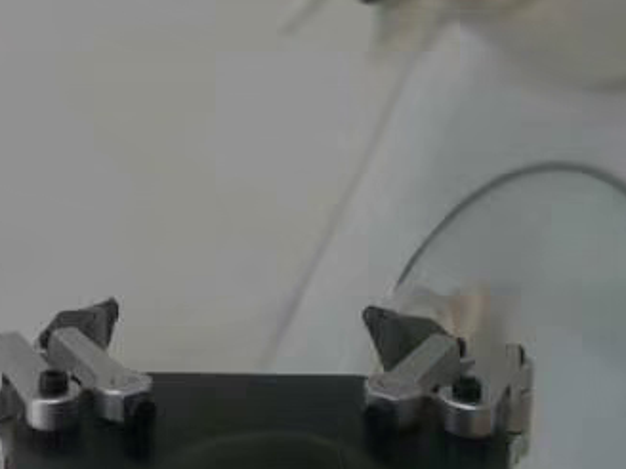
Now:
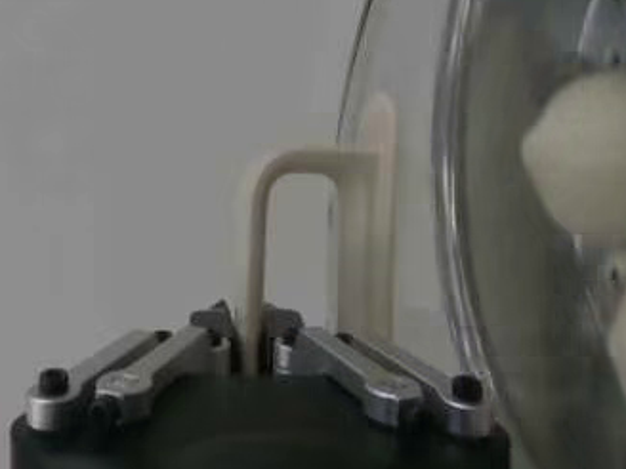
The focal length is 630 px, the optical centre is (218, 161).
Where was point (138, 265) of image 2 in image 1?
out of view
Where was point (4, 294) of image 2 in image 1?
out of view
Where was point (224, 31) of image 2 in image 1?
out of view
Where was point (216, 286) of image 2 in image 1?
out of view
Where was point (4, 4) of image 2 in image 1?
out of view
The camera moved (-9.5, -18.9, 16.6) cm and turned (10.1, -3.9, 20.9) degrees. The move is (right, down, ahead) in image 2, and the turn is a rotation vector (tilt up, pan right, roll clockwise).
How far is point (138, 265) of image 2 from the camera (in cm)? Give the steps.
Match in image 1: out of view, so can't triangulate
Depth ≈ 55.2 cm
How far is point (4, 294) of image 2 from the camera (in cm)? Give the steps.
Match in image 1: out of view, so can't triangulate
Depth ≈ 55.6 cm
